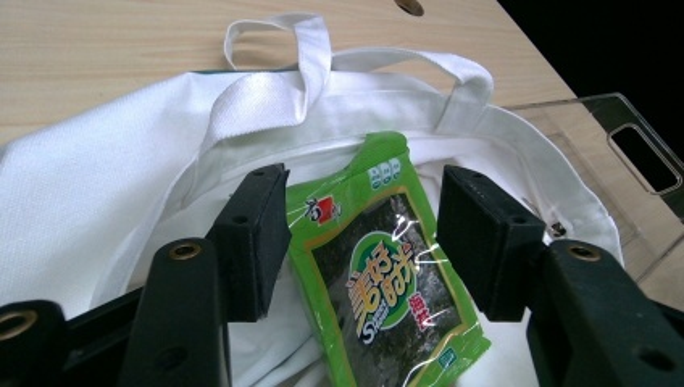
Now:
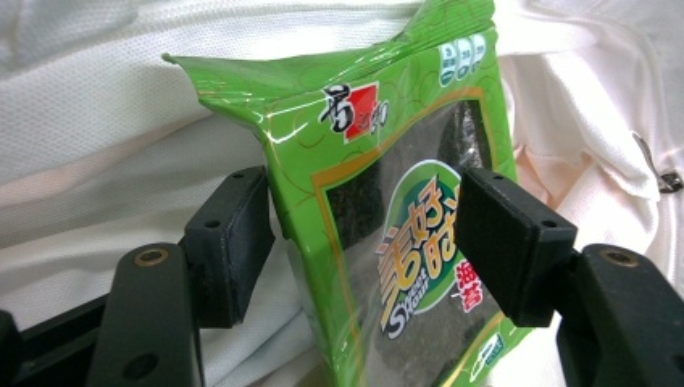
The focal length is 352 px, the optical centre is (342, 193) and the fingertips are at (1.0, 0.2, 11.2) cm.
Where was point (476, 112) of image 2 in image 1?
[405, 200]
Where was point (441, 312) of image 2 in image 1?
[401, 329]
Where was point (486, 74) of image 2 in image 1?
[407, 178]
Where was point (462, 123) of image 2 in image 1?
[397, 207]
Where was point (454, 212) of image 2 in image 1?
[399, 262]
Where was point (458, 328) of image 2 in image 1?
[418, 342]
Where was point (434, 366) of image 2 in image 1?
[403, 369]
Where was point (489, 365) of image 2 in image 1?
[449, 373]
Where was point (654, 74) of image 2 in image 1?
[526, 161]
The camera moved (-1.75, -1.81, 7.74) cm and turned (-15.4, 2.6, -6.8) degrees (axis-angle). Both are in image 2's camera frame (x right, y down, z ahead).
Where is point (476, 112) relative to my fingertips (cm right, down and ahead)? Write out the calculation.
Match in image 1: (405, 200)
Lens distortion: small
With the camera's turn undone = (405, 200) rotated by (15.4, -2.6, 6.8) degrees = (395, 111)
Shift in x = 395 - 476 = -81 px
Pixels from centre = 395 - 342 = 53 px
Depth = (focal length * move right - pixels from centre * move ahead) / shift = (352 * (-1.75) - 53 * 7.74) / (-81) = (-616 - 410.22) / (-81) = -1026.22 / (-81) = 12.7 cm
Right of the camera = (x - centre x) * depth / focal length = (476 - 342) * 12.7 / 352 = 4.8 cm
Down from the camera = (y - centre y) * depth / focal length = (112 - 193) * 12.7 / 352 = -2.9 cm
From the fingertips = (right, down, depth) - fingertips = (4.8, -2.9, 12.7) - (1.0, 0.2, 11.2) = (3.8, -3.1, 1.5) cm
Would the fingertips close on that exact spot? no
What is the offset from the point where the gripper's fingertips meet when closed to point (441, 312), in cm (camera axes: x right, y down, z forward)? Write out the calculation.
Match in image 1: (401, 329)
Lens distortion: small
With the camera's turn undone = (401, 329) rotated by (15.4, -2.6, 6.8) degrees = (371, 233)
Shift in y = 233 - 312 = -79 px
Pixels from centre = 233 - 193 = 40 px
Depth = (focal length * move down - pixels from centre * move ahead) / shift = (352 * (-1.81) - 40 * 7.74) / (-79) = (-637.12 - 309.6) / (-79) = -946.72 / (-79) = 12.0 cm
Right of the camera = (x - centre x) * depth / focal length = (441 - 342) * 12.0 / 352 = 3.4 cm
Down from the camera = (y - centre y) * depth / focal length = (312 - 193) * 12.0 / 352 = 4.1 cm
From the fingertips = (right, down, depth) - fingertips = (3.4, 4.1, 12.0) - (1.0, 0.2, 11.2) = (2.4, 3.9, 0.8) cm
Would the fingertips close on that exact spot? no
